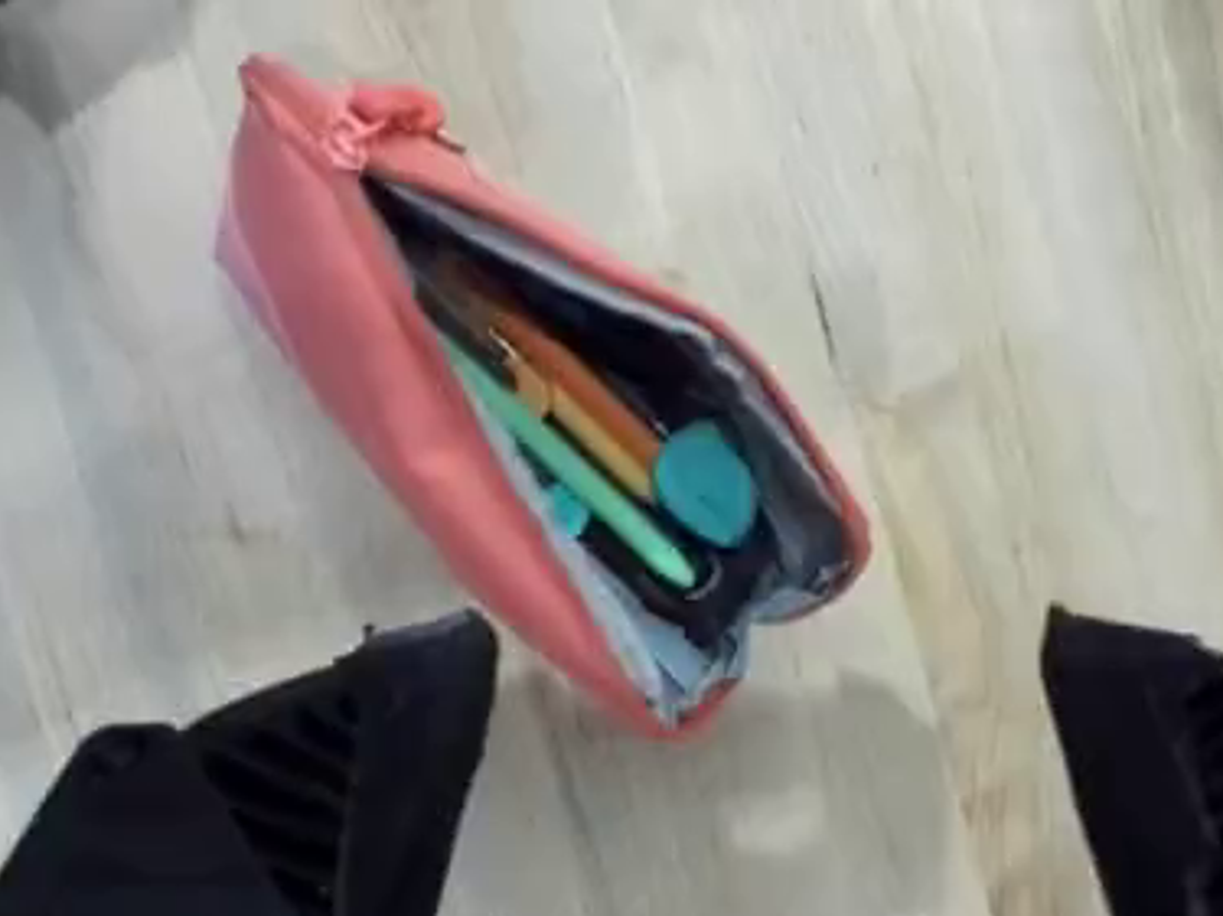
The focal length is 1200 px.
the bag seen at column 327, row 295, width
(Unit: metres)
about 0.090 metres
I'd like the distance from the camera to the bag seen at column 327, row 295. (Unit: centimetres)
about 32.4 centimetres
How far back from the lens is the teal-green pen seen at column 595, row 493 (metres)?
about 0.373 metres
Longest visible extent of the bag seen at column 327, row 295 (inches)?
about 8.3 inches
